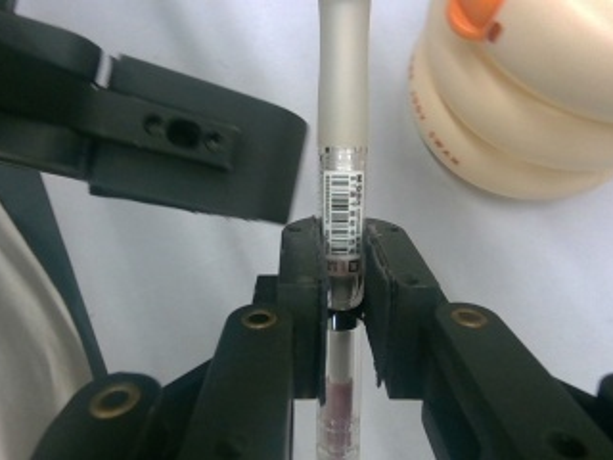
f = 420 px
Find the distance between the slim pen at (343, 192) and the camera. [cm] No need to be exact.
9 centimeters
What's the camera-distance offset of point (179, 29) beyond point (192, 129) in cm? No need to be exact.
14 centimeters
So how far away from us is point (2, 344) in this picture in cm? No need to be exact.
17 centimeters
